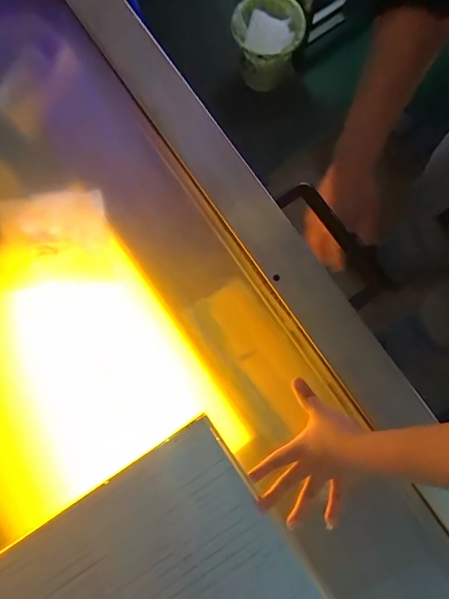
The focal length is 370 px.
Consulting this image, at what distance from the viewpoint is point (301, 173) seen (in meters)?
1.304

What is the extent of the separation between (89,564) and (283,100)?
1724 mm

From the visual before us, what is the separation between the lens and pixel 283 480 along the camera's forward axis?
1.582 ft

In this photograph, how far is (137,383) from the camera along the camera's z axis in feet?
2.393

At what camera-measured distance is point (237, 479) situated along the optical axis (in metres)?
0.497

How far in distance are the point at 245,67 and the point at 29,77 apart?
1034 millimetres

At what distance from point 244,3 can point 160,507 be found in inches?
61.73

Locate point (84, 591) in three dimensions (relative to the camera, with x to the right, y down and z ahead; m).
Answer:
(-0.185, 0.388, 0.479)

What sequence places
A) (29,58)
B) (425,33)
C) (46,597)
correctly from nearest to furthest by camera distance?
(425,33) < (46,597) < (29,58)

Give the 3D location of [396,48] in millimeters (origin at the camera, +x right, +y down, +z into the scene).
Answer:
(198, -287, 441)

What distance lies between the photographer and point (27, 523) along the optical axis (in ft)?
2.008

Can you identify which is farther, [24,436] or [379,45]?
[24,436]

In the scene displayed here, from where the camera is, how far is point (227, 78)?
1552 mm

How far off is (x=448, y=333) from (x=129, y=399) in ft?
2.304

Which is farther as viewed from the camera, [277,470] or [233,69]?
[233,69]

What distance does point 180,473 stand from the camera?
0.497m

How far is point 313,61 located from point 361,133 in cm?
127.5

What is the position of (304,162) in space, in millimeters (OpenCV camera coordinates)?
(276, -466, 1297)

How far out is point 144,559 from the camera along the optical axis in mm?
486

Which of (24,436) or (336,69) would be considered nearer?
(24,436)

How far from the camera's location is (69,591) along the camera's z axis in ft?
1.567

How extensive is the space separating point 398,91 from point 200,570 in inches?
26.07

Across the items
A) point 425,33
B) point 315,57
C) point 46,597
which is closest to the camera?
point 425,33
